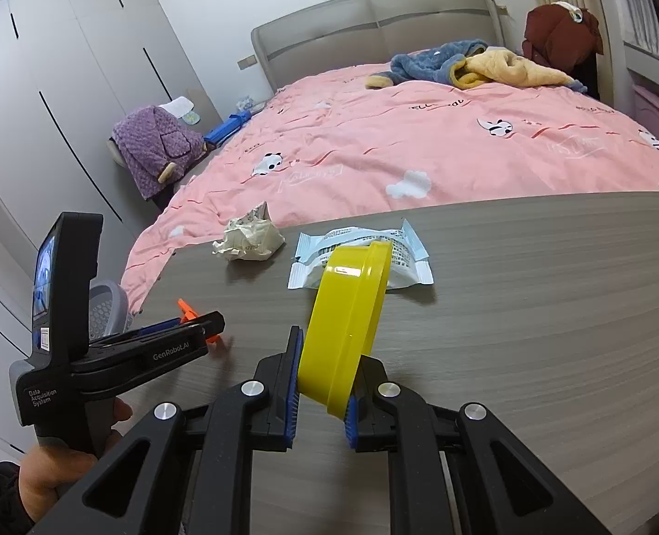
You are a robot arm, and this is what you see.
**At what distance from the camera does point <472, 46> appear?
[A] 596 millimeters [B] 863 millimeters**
B

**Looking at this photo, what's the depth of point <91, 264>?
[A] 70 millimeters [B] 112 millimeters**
B

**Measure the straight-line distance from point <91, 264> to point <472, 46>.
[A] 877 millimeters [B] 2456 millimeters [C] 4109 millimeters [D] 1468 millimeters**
D

